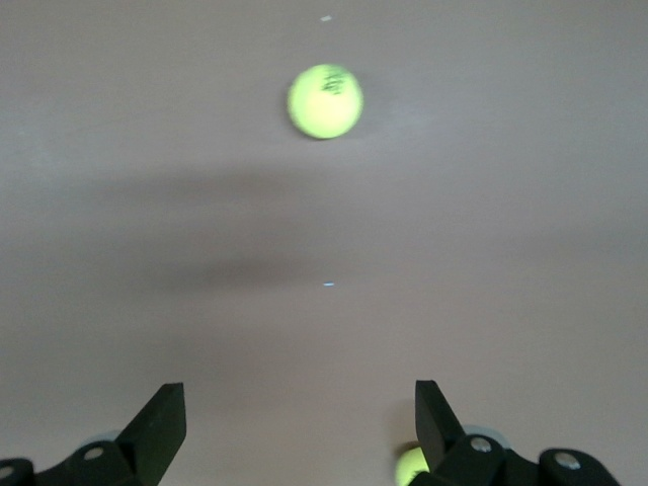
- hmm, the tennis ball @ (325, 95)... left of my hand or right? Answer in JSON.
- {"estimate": "right"}
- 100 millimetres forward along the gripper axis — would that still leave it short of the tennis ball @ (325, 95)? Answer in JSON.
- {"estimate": true}
